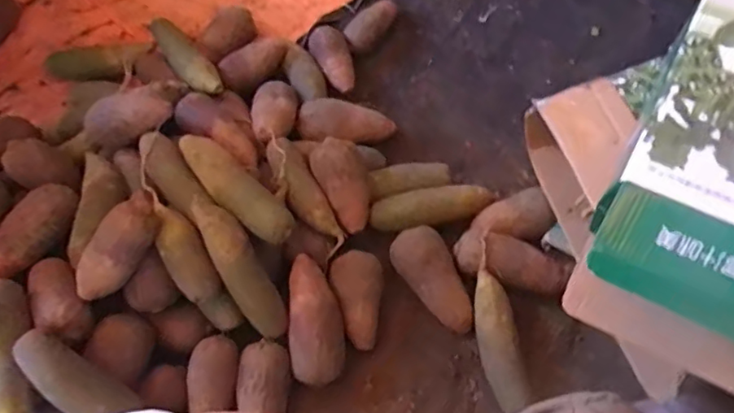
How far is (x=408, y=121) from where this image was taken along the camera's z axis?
99.7cm

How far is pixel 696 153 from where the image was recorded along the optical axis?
19.92 inches

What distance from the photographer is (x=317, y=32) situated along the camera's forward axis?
1020mm

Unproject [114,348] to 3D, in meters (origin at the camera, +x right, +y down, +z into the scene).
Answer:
(-0.302, 0.170, 0.686)

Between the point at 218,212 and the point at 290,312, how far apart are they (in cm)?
16.5

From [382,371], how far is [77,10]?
821mm

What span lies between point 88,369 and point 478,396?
0.498 m

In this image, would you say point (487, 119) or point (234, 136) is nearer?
point (234, 136)

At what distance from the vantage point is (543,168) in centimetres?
81.0

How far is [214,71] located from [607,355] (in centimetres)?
72.7

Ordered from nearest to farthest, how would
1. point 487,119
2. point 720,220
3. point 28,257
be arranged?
point 720,220 < point 28,257 < point 487,119

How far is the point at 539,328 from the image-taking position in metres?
0.817

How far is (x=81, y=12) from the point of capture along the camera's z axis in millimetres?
1029

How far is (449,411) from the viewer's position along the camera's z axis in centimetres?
78.2

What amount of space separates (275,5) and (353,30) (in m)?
0.177

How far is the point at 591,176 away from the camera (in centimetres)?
67.2

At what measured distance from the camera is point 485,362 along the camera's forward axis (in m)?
0.763

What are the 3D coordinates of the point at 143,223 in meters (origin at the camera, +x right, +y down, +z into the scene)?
(-0.272, 0.021, 0.698)

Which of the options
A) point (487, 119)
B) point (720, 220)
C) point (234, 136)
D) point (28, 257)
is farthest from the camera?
point (487, 119)

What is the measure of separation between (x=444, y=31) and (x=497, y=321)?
1.855 ft

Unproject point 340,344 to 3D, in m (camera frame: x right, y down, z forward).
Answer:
(-0.036, 0.190, 0.788)

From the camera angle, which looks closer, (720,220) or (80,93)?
(720,220)

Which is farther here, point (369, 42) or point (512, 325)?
point (369, 42)
